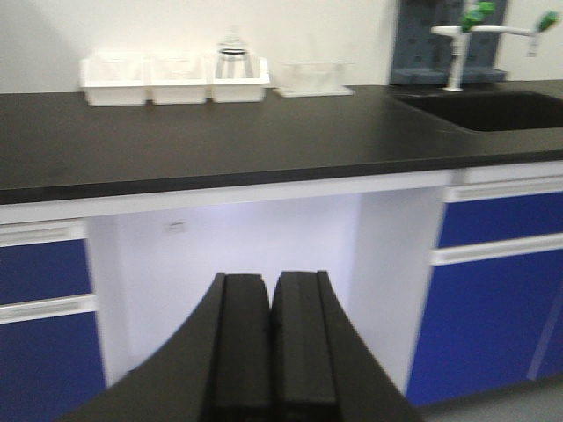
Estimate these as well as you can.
Input: Quick one: how much further out is the plain white wall at [53, 36] than the black counter at [265, 141] in centimetres?
Output: Around 22.0cm.
Input: please estimate depth for the sink at [493, 109]
In centimetres, please.
Output: Around 130.6cm.
Input: What distance is the spot at pixel [315, 191] from the camera at in centimetres?
Output: Around 76.2cm.
Input: Looking at this photo, what's the depth of the spot at pixel [96, 331] in centimetres?
Output: Around 81.9cm.
Input: Judging from the image, how far is the sink at [493, 109] from the spot at pixel [96, 331] in centimetres?
Output: Around 121.0cm.
Input: Is the spot at pixel [432, 143] nearer the camera than the spot at pixel [325, 352], or is it the reverse?
Output: The spot at pixel [325, 352].
Input: Depth order question: does the spot at pixel [149, 346] come after the spot at pixel [95, 377] going away from the camera? Yes or no?
Output: Yes.
Input: Give me the direct distance from the black counter at [265, 141] to the plain white wall at [53, 36]. In centimetres, please.
Output: Around 63.6cm.
